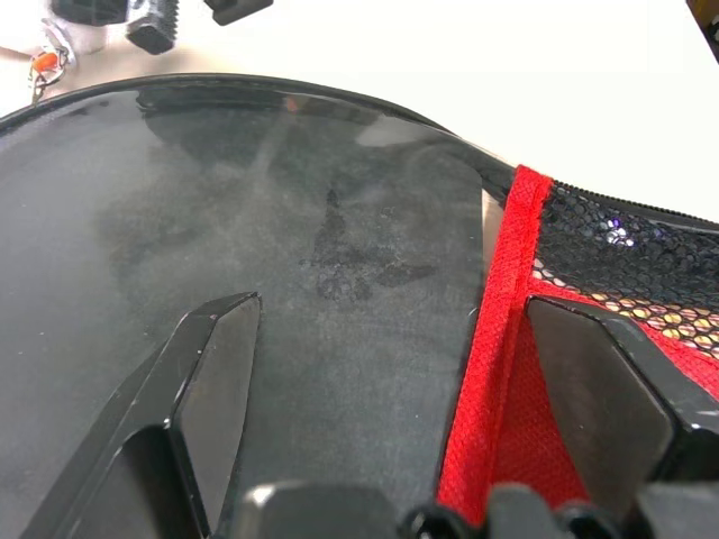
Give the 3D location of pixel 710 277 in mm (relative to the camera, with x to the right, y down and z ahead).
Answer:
(95, 1, 118)

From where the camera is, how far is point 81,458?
57 mm

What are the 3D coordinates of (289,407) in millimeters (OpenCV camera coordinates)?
(-15, 30, 100)

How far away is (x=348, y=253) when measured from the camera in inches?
5.09

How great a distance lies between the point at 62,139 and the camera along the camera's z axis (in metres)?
0.152

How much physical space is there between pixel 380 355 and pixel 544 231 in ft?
0.194

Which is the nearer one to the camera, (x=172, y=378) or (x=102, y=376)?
(x=172, y=378)

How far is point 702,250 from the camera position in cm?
11.8

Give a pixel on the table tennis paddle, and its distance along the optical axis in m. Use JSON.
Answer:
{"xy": [282, 224], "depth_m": 0.136}

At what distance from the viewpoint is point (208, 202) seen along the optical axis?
0.460 ft

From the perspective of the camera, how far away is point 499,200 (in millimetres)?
137

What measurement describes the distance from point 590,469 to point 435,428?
2.9cm

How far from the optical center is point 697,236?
118mm

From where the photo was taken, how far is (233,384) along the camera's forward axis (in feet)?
0.285

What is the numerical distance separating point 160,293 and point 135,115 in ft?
0.281

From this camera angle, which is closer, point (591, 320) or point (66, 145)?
point (591, 320)

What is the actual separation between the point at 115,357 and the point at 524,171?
0.122 meters
